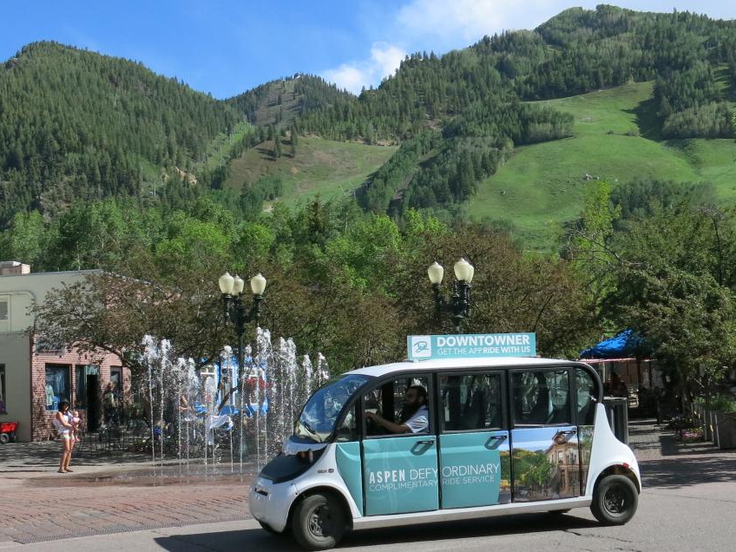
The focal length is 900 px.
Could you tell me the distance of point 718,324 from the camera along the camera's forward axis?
22.1 m

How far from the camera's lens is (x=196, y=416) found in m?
25.3

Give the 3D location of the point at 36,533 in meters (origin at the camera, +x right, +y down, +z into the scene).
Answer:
(-4.15, 3.23, 11.27)

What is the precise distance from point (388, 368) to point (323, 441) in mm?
1063

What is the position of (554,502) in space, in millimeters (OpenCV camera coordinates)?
(2094, 2553, 10062)

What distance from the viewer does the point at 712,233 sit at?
2608 centimetres

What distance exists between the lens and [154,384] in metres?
27.2

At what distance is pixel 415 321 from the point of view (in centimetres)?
2966

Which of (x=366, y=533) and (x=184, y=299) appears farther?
(x=184, y=299)

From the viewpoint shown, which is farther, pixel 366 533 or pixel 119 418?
pixel 119 418

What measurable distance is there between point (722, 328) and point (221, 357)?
13882 mm

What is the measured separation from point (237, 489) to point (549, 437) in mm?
7595

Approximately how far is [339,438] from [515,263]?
2241 centimetres

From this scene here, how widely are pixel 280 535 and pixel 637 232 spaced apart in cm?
2011

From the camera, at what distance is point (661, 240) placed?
2506 cm

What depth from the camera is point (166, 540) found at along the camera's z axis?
10.3m

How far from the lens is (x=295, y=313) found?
27.8m

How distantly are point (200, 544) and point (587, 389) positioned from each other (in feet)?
15.4

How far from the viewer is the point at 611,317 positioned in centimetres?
2596

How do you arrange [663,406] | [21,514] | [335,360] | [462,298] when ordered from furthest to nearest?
[335,360], [663,406], [462,298], [21,514]

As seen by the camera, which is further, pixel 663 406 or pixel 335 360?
pixel 335 360

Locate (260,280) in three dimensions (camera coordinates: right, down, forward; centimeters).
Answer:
(-269, 12, 2251)

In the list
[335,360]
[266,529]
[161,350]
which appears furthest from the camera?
[335,360]
